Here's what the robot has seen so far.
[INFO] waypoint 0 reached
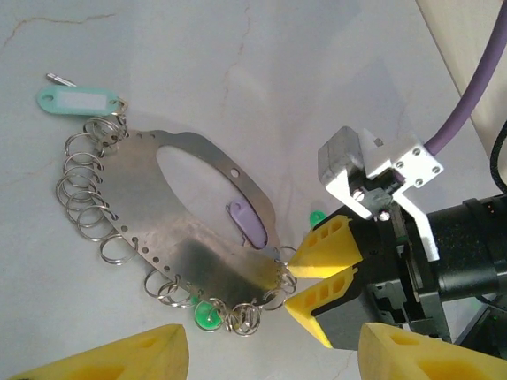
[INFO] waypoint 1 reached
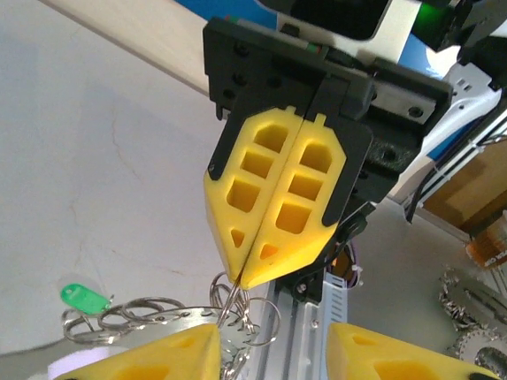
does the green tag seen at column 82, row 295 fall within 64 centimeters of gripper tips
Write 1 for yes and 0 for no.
1
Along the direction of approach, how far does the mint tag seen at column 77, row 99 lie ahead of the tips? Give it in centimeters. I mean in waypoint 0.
17.8 centimeters
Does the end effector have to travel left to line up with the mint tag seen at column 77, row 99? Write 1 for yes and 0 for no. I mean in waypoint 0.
1
